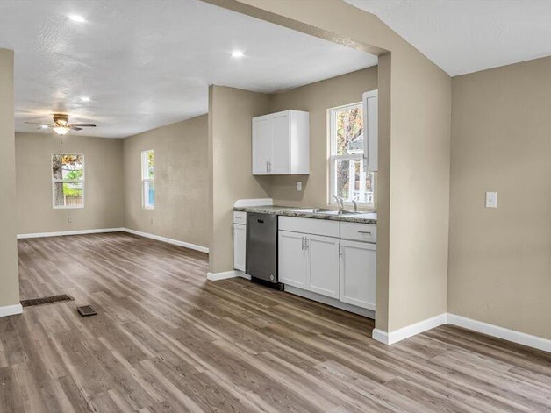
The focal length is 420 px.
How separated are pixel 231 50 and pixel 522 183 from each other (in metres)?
2.71

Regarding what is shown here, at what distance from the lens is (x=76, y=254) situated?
7338mm

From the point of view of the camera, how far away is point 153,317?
3.90 metres

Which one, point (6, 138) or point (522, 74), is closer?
point (522, 74)

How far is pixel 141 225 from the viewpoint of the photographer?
32.6 feet

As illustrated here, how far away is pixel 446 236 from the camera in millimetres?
3659

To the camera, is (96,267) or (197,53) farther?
(96,267)

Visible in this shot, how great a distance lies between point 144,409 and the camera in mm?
2301

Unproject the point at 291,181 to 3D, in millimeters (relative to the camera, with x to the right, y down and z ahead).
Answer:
(211, -333, 5473)

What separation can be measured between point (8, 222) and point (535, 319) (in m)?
4.58

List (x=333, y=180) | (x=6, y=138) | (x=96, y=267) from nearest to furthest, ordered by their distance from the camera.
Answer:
(x=6, y=138) < (x=333, y=180) < (x=96, y=267)

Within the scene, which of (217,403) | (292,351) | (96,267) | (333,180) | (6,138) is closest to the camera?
(217,403)

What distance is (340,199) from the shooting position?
4655 mm

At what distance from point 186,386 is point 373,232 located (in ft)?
6.48

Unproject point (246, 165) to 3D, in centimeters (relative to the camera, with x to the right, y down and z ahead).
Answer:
(-39, -55, 559)

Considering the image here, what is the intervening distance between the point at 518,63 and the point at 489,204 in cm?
110

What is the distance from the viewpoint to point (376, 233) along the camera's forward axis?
11.1 ft

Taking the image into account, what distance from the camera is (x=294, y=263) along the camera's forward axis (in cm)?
460

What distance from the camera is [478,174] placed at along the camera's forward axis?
345 centimetres

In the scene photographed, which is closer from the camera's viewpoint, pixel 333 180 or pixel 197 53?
pixel 197 53

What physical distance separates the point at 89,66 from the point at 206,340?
3.11 meters

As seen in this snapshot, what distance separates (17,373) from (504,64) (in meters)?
4.15

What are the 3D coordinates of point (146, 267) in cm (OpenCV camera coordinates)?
(-191, 91, 619)
